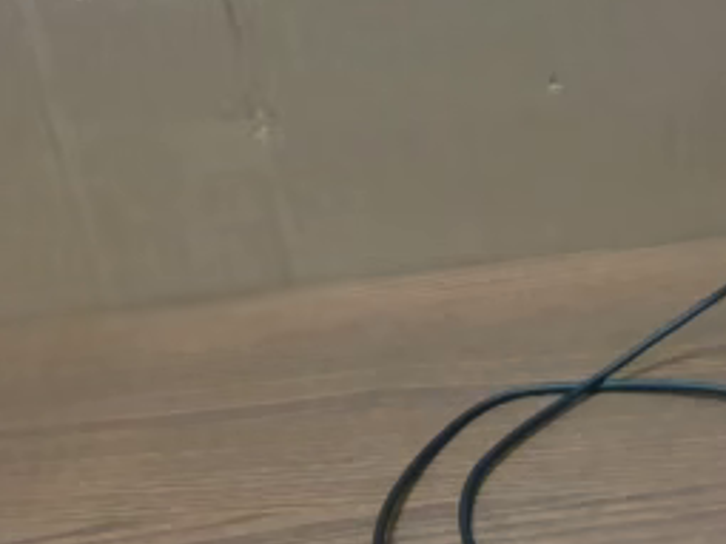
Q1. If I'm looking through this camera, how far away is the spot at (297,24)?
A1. about 0.597 meters

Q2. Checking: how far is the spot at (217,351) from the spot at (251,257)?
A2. about 0.094 meters

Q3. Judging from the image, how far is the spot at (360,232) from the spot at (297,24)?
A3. about 0.145 meters

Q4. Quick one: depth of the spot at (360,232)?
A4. about 0.646 meters

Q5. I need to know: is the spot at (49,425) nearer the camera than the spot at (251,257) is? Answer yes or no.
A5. yes

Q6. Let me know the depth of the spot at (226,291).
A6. about 0.679 meters

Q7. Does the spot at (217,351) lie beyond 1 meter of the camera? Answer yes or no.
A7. no

